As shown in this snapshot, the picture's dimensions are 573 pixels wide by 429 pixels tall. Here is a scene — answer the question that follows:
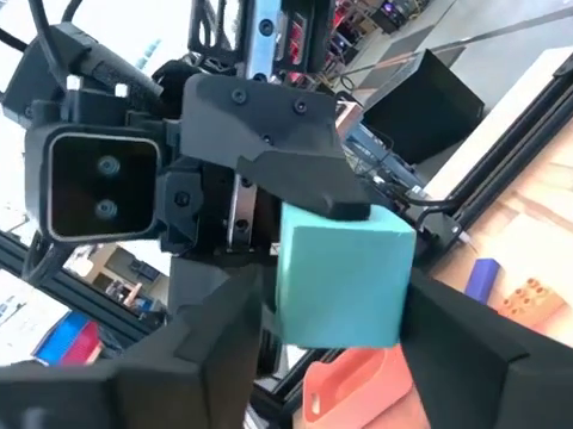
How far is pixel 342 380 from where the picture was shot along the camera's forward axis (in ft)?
1.803

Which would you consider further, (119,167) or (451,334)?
(119,167)

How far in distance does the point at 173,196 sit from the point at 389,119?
8.289 ft

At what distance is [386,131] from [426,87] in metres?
0.413

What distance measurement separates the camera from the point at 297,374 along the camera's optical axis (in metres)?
0.662

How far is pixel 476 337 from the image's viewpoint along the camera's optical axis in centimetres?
6.5

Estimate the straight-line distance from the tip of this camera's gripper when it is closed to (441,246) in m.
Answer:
0.478

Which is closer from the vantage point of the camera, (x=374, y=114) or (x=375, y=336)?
(x=375, y=336)

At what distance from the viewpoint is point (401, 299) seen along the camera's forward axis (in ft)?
0.303

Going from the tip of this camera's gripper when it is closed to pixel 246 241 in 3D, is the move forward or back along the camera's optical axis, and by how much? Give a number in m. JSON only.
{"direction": "forward", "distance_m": 0.056}

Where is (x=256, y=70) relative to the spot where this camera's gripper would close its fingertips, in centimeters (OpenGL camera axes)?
(-2.6, 7.7, -5.0)

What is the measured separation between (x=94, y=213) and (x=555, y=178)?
0.522 metres

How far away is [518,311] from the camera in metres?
0.378

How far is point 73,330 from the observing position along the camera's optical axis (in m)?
3.516

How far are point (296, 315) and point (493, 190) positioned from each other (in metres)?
0.535

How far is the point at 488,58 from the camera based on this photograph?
2.849m

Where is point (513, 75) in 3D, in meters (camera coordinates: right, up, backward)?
(1.458, 0.891, -2.389)

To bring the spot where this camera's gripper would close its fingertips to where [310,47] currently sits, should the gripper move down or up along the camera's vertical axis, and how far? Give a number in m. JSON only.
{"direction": "up", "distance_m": 0.094}

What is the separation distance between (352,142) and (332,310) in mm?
1768

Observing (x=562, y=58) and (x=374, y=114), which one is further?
(x=374, y=114)

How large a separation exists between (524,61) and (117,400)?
9.754 ft

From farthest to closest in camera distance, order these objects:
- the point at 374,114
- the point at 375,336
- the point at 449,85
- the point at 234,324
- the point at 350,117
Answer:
the point at 374,114 → the point at 449,85 → the point at 350,117 → the point at 375,336 → the point at 234,324

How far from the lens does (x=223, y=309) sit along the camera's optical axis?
73mm

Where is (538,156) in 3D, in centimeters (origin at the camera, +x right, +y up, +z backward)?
(34.9, 8.0, -51.5)

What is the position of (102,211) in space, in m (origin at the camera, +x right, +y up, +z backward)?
(-0.070, 0.001, -0.148)

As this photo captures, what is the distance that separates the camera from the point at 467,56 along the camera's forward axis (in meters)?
3.234

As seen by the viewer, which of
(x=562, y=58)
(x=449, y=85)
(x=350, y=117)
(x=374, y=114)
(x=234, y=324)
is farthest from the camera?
(x=374, y=114)
